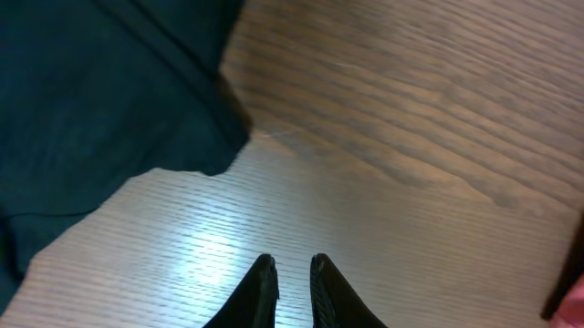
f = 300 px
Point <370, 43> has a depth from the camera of 20.2 cm.
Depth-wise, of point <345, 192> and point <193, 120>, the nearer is point <193, 120>.
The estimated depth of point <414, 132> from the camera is 21.5 cm.
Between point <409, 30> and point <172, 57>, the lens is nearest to point <172, 57>.
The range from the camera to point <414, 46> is 20.6 cm.
